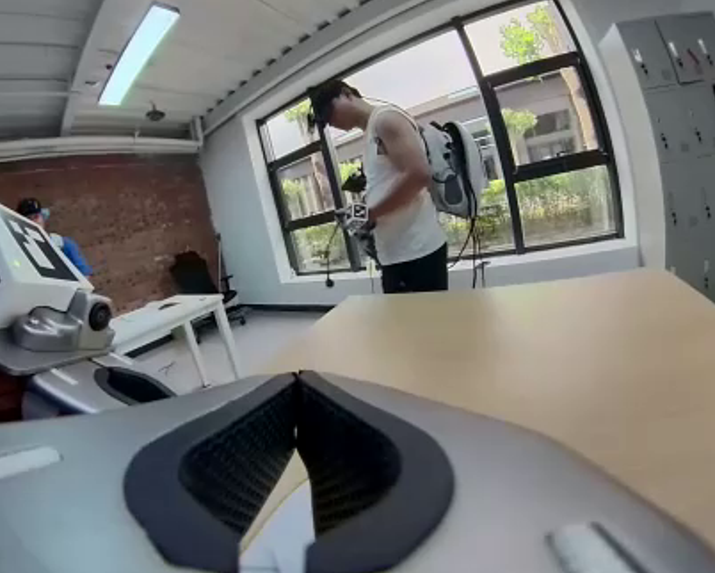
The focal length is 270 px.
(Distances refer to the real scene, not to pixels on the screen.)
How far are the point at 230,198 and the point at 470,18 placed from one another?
10.877 feet

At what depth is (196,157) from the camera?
3072 mm

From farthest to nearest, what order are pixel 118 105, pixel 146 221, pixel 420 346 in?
pixel 146 221, pixel 118 105, pixel 420 346

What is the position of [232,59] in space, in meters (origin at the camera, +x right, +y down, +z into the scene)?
(-1.126, -2.167, 1.800)

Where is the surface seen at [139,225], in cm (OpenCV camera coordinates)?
(-255.2, -65.8, 243.5)

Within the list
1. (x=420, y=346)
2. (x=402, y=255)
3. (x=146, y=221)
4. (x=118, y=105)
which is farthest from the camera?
(x=146, y=221)

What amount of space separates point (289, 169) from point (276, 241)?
2.923 ft

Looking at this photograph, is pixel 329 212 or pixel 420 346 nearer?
pixel 420 346

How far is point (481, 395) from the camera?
1.301 ft

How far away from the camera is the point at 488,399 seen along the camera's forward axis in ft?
1.268

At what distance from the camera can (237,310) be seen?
11.187 ft

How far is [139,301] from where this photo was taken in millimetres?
2479

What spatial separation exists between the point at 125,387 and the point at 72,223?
328.3 cm

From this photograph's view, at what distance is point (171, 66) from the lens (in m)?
1.532

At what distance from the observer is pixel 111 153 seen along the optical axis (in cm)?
201.4

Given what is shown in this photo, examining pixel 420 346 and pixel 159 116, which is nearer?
pixel 420 346

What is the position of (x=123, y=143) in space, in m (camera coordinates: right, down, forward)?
(-2.469, -1.483, 1.897)

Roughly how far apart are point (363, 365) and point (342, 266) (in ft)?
8.310

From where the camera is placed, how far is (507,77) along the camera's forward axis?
1731 millimetres

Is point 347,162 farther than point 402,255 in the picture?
Yes

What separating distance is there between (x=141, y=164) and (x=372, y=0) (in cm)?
315.0

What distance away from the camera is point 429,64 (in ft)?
6.364

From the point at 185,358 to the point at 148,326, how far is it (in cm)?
146.0
